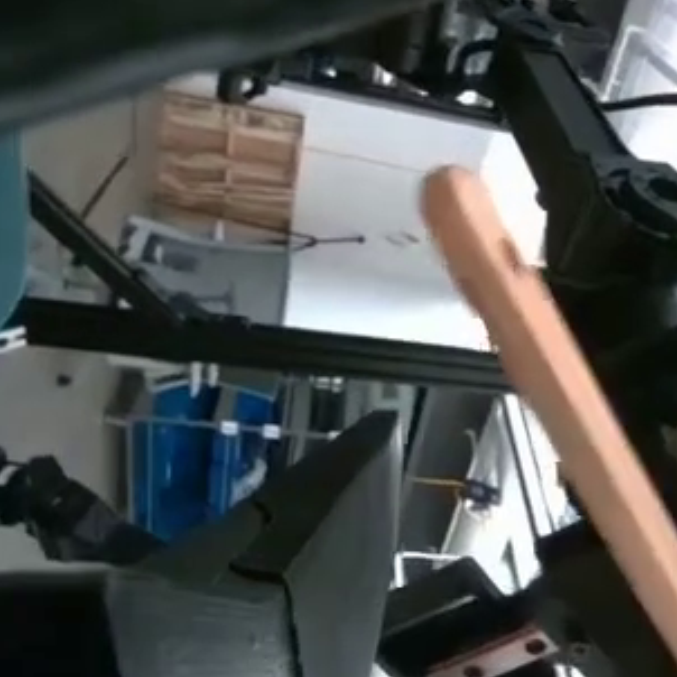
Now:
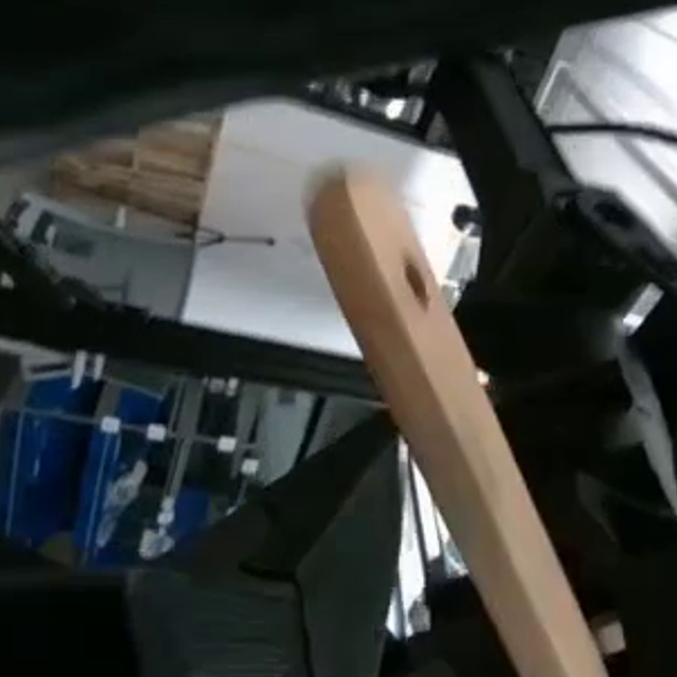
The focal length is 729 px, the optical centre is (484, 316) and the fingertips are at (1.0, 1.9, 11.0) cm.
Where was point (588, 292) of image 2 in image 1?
[651, 264]
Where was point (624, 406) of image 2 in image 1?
out of view
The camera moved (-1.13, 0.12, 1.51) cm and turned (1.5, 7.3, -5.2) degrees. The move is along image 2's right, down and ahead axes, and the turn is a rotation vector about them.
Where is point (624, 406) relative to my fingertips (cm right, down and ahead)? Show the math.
In image 1: out of view, so can't triangulate
Depth ≈ 20.9 cm
Right of the camera = (x - centre x) × depth / focal length = (624 - 484) × 20.9 / 729 = 4.0 cm
Down from the camera = (y - centre y) × depth / focal length = (406 - 316) × 20.9 / 729 = 2.6 cm
Offset = (right, down, depth) - fingertips = (4.0, 2.6, 20.9) - (1.0, 1.9, 11.0) = (3.0, 0.7, 9.9) cm
Between the fingers? no
